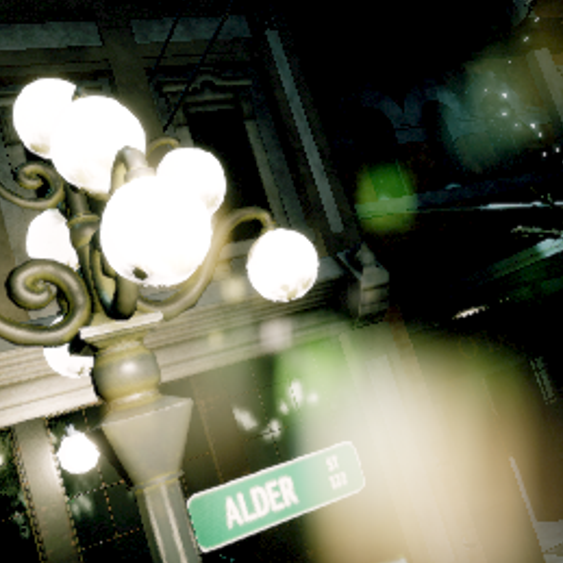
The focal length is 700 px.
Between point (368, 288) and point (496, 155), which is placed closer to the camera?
point (368, 288)

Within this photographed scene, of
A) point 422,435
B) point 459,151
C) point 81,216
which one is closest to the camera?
point 81,216

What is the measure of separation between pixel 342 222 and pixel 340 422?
202 cm

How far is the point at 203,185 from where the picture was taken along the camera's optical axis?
7.38 feet

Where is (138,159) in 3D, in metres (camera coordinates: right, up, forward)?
(-0.33, 0.27, 1.58)

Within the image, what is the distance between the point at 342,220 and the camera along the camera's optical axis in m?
7.15

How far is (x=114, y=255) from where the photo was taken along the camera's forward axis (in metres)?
1.49

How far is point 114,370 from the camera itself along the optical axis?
6.50ft

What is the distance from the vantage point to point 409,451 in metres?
6.78

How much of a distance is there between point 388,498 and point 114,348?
206 inches

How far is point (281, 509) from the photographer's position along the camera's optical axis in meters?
2.17

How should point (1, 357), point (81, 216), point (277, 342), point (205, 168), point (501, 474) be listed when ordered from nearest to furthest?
point (81, 216) < point (205, 168) < point (1, 357) < point (277, 342) < point (501, 474)

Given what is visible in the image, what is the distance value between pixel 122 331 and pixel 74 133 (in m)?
0.59

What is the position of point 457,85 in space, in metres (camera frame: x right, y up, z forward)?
(2.21, 2.46, 9.02)

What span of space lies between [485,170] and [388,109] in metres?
1.49

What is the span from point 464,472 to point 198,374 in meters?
3.44

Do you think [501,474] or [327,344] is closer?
[327,344]

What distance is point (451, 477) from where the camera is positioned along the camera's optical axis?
7327 millimetres

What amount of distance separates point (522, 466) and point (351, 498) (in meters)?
3.90

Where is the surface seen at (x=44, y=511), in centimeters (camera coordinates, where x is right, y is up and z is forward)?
(-187, -182, 532)

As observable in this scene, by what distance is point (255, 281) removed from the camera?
7.70 feet

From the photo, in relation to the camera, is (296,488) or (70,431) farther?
(70,431)

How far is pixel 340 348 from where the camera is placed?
6.90 meters
